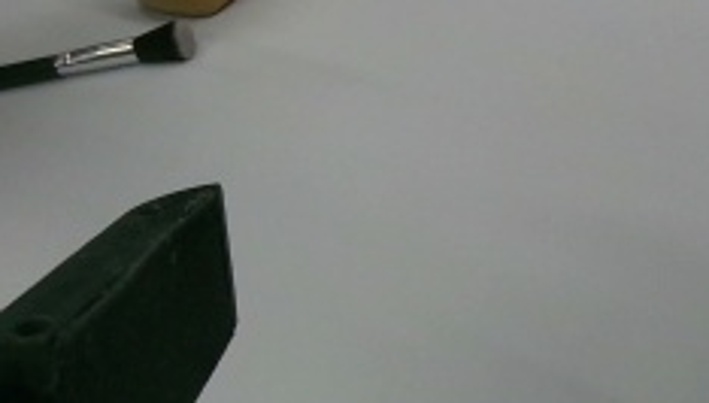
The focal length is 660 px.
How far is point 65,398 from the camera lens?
2.57 inches

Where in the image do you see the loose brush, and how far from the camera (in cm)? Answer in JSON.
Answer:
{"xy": [68, 62], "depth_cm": 39.5}

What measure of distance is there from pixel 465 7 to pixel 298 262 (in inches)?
7.50

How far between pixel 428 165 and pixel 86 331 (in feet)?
0.74

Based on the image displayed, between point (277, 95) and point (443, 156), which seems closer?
point (443, 156)

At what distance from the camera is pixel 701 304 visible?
0.20 metres

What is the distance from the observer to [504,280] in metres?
0.23

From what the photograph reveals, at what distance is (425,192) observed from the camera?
0.891 ft

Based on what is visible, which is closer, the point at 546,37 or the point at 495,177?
the point at 495,177

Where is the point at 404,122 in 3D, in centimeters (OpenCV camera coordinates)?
(2.4, -3.7, 30.6)

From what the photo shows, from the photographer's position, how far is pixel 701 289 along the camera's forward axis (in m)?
0.21

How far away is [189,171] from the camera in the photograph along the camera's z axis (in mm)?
316

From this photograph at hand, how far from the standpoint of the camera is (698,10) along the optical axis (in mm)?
318

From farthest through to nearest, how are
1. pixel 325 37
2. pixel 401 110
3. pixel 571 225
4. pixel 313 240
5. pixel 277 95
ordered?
1. pixel 325 37
2. pixel 277 95
3. pixel 401 110
4. pixel 313 240
5. pixel 571 225

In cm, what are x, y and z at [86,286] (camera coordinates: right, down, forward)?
(-2.7, 0.8, 7.3)

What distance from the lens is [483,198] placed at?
0.860 feet

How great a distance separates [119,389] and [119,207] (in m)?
0.25

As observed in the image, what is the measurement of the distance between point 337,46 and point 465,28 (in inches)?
2.78
